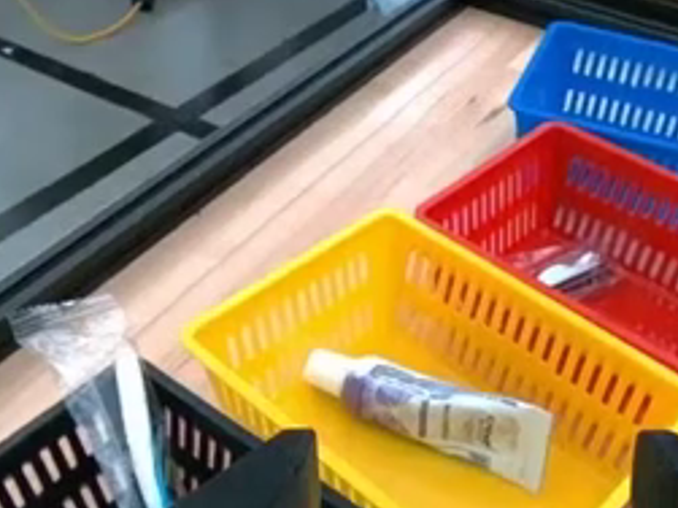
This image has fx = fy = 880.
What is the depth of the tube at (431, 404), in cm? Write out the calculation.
Actual size ≈ 10.2 cm
Opposite edges: (311, 352), (546, 455)
Size in pixels = √((546 - 311)² + (455 - 352)²) = 257 px
Depth = focal length · actual size / size in pixels = 880 · 10.2 / 257 = 34.9 cm
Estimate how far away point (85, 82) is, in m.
2.161
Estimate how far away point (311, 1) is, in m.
2.615
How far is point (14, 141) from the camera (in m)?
1.948
